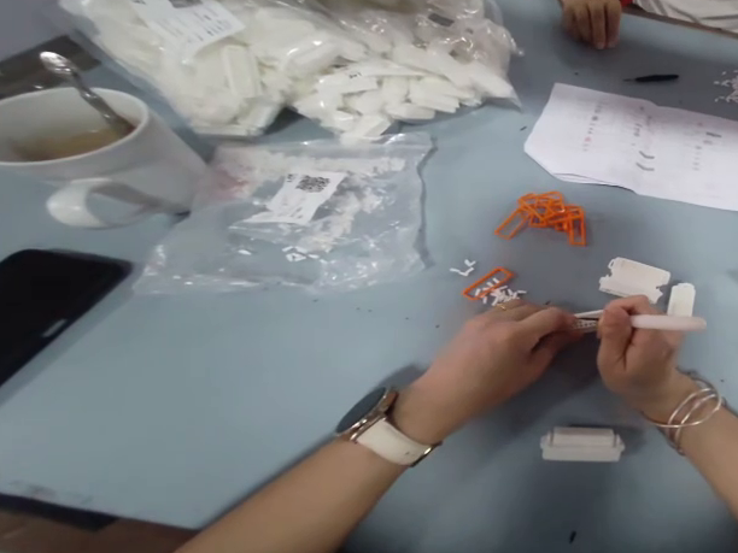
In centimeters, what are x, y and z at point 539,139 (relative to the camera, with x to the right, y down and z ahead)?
(16.2, -20.4, 40.1)

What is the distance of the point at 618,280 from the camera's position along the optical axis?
0.300 m

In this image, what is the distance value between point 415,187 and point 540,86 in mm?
274

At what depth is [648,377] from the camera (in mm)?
220

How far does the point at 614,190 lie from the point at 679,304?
182mm

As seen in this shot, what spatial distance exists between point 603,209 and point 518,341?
21.7 cm

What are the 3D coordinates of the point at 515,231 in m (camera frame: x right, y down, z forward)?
(0.124, -0.055, 0.377)

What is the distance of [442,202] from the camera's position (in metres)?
0.420

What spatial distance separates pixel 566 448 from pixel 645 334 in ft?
0.414

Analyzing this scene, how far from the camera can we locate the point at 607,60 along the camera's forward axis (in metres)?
0.458

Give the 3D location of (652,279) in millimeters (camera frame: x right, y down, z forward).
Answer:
(226, 13, 286)

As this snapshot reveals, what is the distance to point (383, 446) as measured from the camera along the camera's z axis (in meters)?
0.275

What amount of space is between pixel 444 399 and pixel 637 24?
779mm

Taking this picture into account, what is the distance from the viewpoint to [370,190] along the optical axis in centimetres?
44.8

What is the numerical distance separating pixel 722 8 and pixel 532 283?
2.591 ft

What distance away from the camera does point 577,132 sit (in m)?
0.390

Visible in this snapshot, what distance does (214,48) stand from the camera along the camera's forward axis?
0.433m

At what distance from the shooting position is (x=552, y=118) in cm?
41.1
